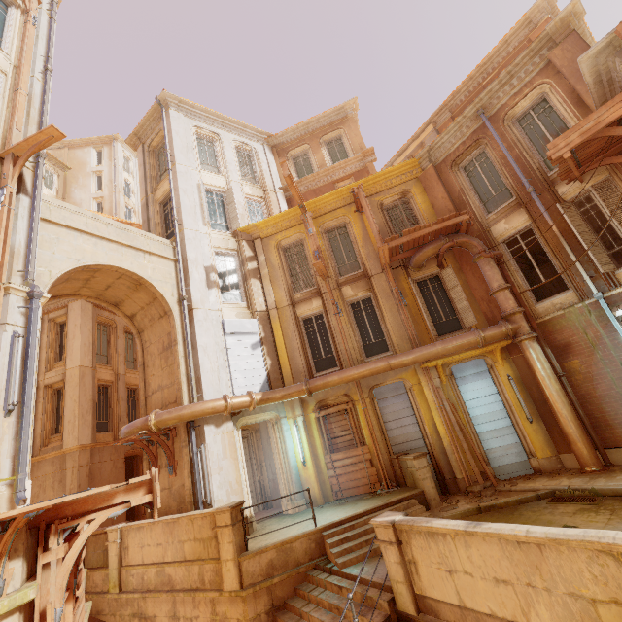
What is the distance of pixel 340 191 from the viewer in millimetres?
14516

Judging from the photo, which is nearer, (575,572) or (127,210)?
(575,572)

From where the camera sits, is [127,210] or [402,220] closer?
[402,220]

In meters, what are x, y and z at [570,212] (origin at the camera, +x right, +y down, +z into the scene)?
(8.29, -3.15, 9.92)

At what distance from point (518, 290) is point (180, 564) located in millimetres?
13870

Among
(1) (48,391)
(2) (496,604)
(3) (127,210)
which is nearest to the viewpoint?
(2) (496,604)

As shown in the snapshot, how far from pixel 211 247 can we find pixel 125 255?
3727 mm

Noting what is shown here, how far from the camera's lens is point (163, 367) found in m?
11.9

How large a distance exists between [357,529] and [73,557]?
6657 mm

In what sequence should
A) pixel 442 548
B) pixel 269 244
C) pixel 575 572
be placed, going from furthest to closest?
pixel 269 244 > pixel 442 548 > pixel 575 572

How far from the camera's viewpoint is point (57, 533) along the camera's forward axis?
4.59m

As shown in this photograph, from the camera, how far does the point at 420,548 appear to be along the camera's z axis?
5648mm

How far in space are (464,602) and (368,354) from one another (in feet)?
27.7

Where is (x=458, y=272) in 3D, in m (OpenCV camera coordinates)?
(5.94, -1.55, 12.55)

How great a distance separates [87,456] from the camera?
15.1 m

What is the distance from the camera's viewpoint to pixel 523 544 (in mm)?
4336

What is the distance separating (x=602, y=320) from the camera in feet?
30.0

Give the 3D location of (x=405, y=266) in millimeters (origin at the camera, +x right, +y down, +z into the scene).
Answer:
(4066, -1897, 13344)

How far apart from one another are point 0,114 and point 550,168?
1707 cm

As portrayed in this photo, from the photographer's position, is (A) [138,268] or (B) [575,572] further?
(A) [138,268]

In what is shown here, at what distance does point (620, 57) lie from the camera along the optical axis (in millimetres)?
6625

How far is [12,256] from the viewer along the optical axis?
24.5 ft

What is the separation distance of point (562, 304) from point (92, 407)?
21.3 m
